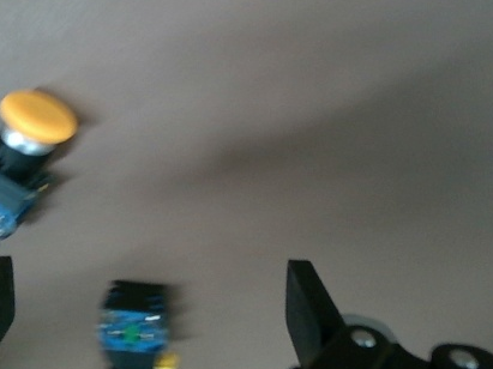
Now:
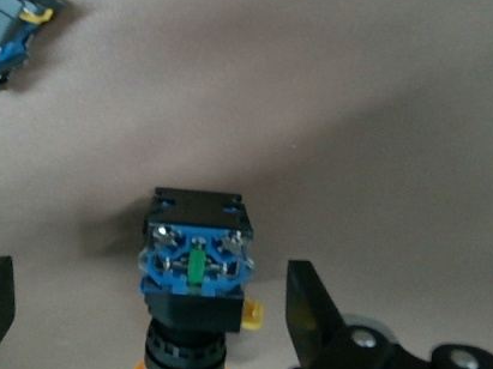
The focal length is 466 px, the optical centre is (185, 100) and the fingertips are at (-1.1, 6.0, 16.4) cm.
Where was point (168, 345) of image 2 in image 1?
out of view
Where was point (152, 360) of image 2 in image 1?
out of view
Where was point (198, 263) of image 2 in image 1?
[133, 332]
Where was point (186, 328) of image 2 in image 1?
out of view
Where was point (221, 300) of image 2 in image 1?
[147, 354]
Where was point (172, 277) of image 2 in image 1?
[117, 340]
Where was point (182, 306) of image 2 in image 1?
[125, 358]
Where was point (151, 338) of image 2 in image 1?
out of view
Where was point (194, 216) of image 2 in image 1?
[129, 303]
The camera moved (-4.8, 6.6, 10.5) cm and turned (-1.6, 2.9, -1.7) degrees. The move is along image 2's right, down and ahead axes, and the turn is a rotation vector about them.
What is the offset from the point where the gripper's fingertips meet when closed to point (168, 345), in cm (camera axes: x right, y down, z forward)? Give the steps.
Same point in image 1: out of view, so can't triangulate
Estimated depth ≈ 15.1 cm
Right of the camera = (x - centre x) * depth / focal length = (168 - 185) * 15.1 / 466 = -0.6 cm
Down from the camera = (y - centre y) * depth / focal length = (345 - 100) * 15.1 / 466 = 7.9 cm
Offset = (right, down, depth) - fingertips = (-0.6, 7.9, 15.1) - (-1.1, 6.0, 16.4) = (0.5, 1.9, -1.3) cm
Is that point where the fingertips would close? no
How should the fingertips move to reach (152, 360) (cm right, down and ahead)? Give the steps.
Same point in image 1: out of view, so can't triangulate
Estimated depth ≈ 15.4 cm
Right of the camera = (x - centre x) * depth / focal length = (152 - 185) * 15.4 / 466 = -1.1 cm
Down from the camera = (y - centre y) * depth / focal length = (360 - 100) * 15.4 / 466 = 8.6 cm
Offset = (right, down, depth) - fingertips = (-1.1, 8.6, 15.4) - (-1.1, 6.0, 16.4) = (0.0, 2.6, -1.0) cm
Is that point where the fingertips would close? no
